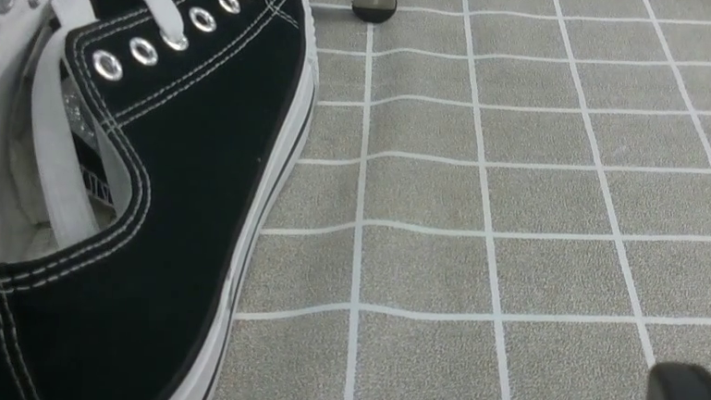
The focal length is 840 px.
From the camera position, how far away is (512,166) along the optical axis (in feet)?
1.102

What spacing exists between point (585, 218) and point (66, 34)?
186mm

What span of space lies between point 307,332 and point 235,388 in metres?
0.029

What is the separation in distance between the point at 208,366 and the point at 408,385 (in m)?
0.061

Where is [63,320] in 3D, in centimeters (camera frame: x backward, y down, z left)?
(-19.6, 2.7, 6.5)

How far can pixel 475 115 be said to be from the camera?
14.27 inches

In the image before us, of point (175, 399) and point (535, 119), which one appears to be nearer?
point (175, 399)

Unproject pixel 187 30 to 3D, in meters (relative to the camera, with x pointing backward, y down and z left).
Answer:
(-0.264, -0.051, 0.051)

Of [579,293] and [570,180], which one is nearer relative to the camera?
[579,293]

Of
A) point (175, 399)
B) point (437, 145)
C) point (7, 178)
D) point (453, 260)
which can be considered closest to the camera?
point (175, 399)

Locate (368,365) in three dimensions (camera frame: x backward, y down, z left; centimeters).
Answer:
(-26.3, 5.2, -0.4)

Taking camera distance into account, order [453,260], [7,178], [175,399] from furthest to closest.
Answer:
[453,260]
[7,178]
[175,399]

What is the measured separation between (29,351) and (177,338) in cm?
3.8

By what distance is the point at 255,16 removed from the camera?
0.296 m

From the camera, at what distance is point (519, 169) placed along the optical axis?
0.334 metres

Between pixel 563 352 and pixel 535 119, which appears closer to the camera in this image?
pixel 563 352

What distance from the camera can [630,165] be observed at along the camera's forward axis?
0.334m

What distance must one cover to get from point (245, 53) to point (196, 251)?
8.0cm

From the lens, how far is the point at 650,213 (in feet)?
1.022

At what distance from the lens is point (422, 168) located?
1.105 ft

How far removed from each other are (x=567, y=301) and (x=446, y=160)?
3.39 inches

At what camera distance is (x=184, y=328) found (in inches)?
8.80

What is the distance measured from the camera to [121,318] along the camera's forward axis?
206 millimetres
